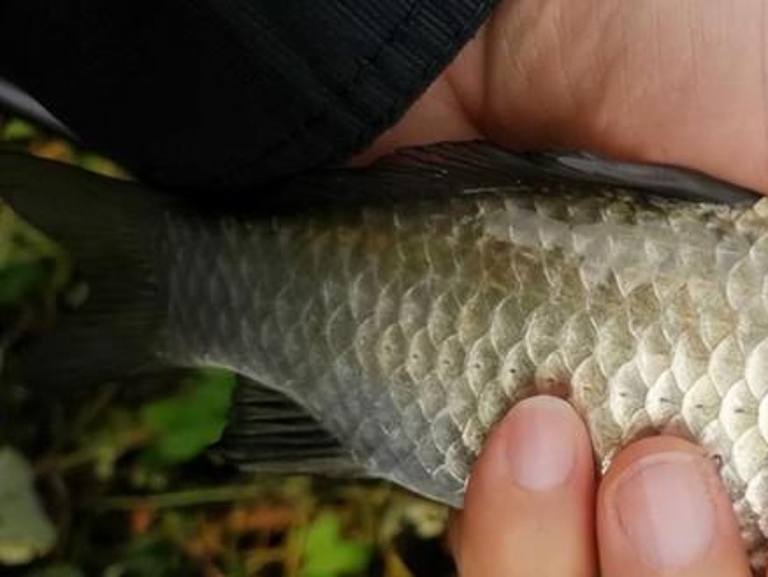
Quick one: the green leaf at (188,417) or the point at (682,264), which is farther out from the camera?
the green leaf at (188,417)
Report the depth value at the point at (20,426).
473 millimeters
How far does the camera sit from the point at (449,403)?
345 millimeters
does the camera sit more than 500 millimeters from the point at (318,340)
no
